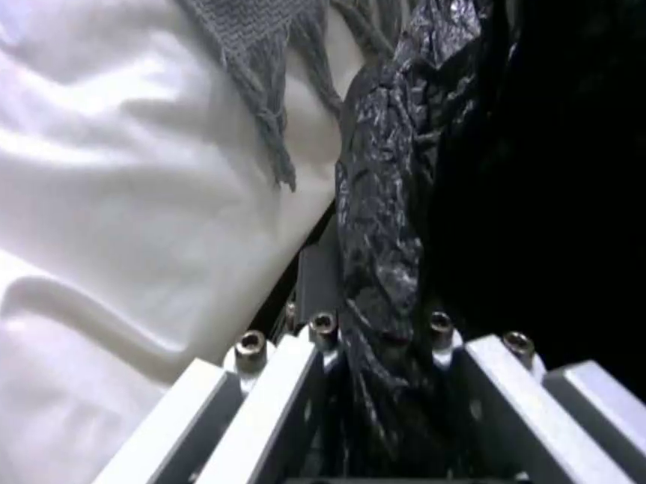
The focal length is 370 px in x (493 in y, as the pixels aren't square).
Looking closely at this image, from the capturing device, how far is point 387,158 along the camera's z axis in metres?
0.11

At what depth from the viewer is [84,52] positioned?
0.23 meters

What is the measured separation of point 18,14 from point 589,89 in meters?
0.31

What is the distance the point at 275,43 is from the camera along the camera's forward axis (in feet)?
1.01

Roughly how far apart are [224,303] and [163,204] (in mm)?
72

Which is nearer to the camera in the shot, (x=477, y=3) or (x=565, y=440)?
(x=565, y=440)

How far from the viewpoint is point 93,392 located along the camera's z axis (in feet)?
0.67

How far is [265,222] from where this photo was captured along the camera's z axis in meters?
0.31

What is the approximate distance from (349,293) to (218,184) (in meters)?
0.20

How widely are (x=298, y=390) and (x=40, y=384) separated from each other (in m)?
0.18

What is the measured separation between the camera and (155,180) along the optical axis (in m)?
0.25

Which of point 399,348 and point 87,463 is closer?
point 399,348

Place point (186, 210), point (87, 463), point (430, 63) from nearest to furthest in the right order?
point (430, 63)
point (87, 463)
point (186, 210)

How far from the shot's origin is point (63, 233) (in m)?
0.21

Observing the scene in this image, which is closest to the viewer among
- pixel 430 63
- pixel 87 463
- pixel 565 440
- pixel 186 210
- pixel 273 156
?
pixel 565 440

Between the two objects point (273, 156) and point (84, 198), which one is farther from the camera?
point (273, 156)

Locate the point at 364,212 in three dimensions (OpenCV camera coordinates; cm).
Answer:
(1.3, -0.7, 10.9)

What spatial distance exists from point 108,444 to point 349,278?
17.0 centimetres

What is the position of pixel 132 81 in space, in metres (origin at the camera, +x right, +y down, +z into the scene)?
(-0.127, -0.080, 0.242)

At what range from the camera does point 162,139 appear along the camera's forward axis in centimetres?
25.0

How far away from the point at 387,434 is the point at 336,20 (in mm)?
334

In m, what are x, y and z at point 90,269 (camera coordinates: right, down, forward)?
(-0.141, 0.013, 0.221)

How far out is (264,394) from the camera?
7.8cm
